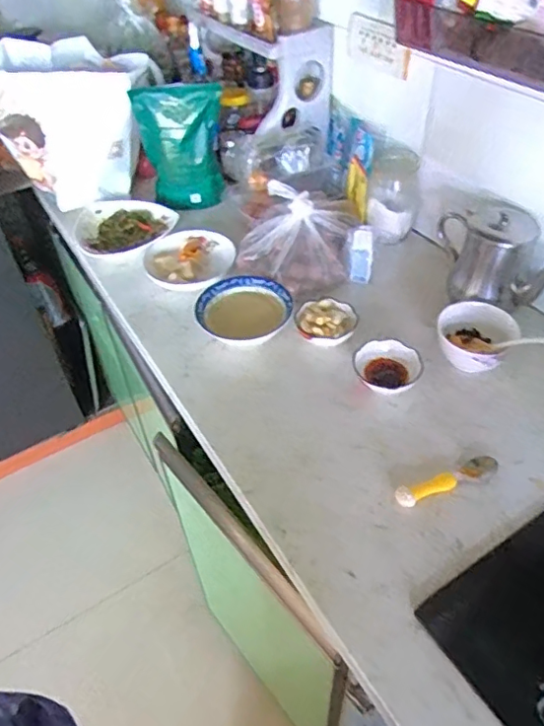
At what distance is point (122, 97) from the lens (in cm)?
106.7

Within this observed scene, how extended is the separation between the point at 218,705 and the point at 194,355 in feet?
2.733

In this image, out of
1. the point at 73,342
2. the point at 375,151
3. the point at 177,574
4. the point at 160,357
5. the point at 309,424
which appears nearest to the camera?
the point at 309,424

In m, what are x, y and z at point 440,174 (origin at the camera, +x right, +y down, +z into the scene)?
(0.308, -0.346, 1.015)

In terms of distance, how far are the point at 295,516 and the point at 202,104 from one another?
0.796 meters

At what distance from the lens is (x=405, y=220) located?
103.4 centimetres

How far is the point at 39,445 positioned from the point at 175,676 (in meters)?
0.799

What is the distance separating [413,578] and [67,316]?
1.329 meters

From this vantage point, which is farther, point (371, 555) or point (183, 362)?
point (183, 362)

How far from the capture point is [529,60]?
0.665 metres

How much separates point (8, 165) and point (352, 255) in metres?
0.873

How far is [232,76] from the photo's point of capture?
4.418 ft

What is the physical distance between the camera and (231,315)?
89.1cm

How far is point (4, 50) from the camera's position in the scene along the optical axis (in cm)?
109.4

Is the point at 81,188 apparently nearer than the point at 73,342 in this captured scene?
Yes

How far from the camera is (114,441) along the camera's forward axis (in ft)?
5.640

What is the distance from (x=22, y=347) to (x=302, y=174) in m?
1.003

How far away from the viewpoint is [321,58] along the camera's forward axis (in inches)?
43.96

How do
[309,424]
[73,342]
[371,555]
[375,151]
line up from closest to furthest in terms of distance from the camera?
[371,555] < [309,424] < [375,151] < [73,342]

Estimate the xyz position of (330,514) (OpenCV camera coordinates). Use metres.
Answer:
(0.071, 0.184, 0.674)

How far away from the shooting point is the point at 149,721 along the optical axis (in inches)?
47.58

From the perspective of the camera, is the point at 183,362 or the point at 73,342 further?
the point at 73,342

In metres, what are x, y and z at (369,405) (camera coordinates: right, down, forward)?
(0.139, 0.061, 0.791)
